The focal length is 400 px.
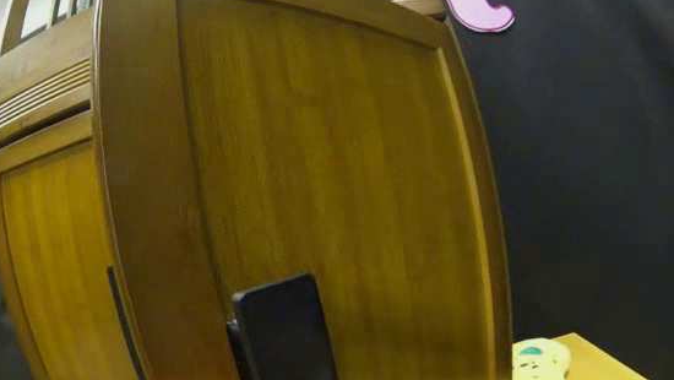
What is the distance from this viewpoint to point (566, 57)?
0.793 metres

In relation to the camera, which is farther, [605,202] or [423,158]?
[605,202]

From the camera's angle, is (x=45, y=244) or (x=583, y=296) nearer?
(x=45, y=244)

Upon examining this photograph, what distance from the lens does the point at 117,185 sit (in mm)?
124

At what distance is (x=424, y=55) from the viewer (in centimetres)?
28.6

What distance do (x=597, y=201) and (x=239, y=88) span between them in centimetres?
89.5

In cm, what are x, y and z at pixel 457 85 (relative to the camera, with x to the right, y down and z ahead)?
(10.1, -10.0, 30.5)

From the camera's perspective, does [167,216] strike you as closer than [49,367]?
Yes

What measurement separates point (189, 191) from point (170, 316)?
0.055 metres

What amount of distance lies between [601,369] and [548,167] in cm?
50.6

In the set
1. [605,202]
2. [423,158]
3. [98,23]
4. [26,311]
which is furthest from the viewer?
[605,202]

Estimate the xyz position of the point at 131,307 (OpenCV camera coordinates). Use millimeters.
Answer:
(-72, 46, 118)

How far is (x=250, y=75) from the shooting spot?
0.573 ft

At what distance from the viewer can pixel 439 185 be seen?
0.266 metres

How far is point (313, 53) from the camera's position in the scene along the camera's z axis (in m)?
0.204

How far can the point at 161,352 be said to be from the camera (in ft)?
0.396

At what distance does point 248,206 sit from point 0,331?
1.206 meters

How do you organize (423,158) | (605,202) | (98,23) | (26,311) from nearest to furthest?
(98,23), (423,158), (26,311), (605,202)

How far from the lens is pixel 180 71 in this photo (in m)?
0.150

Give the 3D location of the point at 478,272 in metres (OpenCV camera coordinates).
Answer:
(0.113, 0.072, 0.289)

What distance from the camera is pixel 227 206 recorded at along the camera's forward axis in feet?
0.510

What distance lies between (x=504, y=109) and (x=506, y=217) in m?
0.274

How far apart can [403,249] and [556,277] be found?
758 mm
